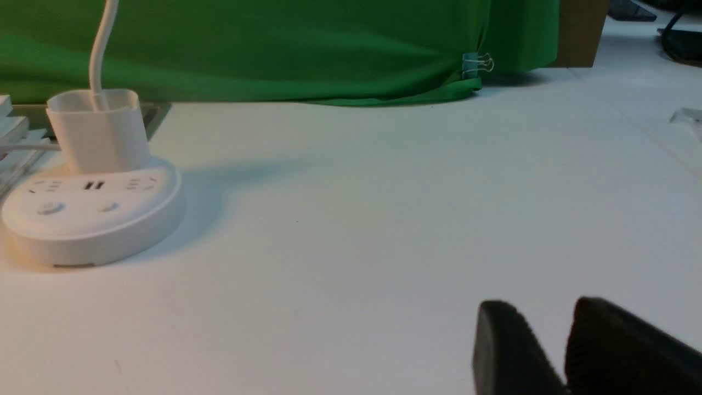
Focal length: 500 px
camera-nearest of pixel x=93, y=231 and pixel x=624, y=358:
Pixel x=624, y=358.
closer: pixel x=506, y=357 or pixel x=106, y=162:
Pixel x=506, y=357.
distant one of pixel x=571, y=296, pixel x=618, y=102:
Pixel x=618, y=102.
Euclidean pixel x=618, y=102–pixel x=126, y=176:
0.581 m.
pixel x=126, y=176 camera distance:
0.416 m.
pixel x=571, y=296 / pixel x=624, y=358 distance:
0.260 m.
